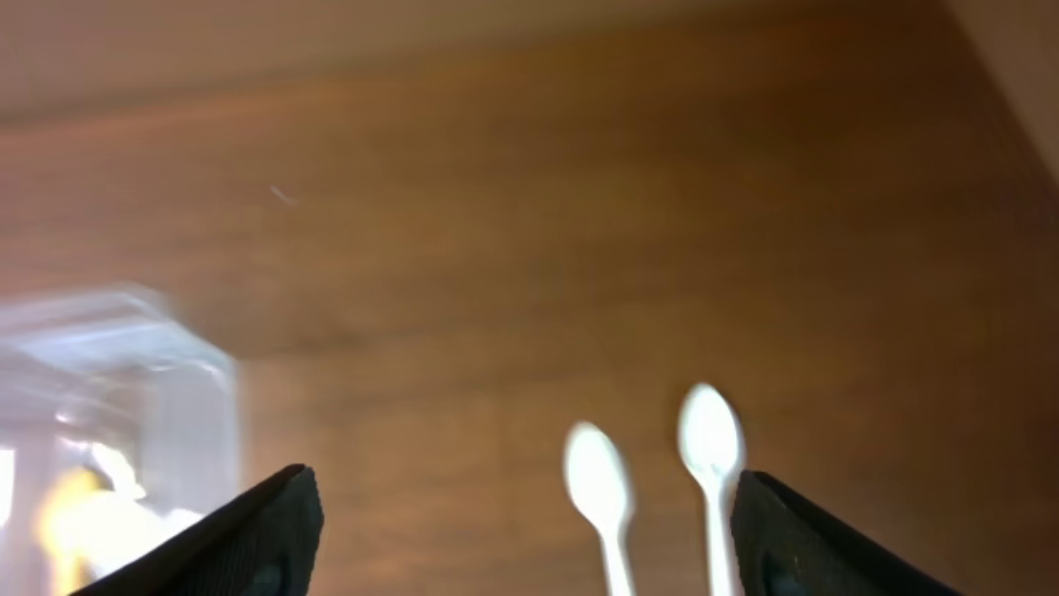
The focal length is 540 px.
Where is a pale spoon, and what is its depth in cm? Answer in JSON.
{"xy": [593, 471], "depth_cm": 34.7}
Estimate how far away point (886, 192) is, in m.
0.424
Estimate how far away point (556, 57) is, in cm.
45.6
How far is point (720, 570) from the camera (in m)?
0.330
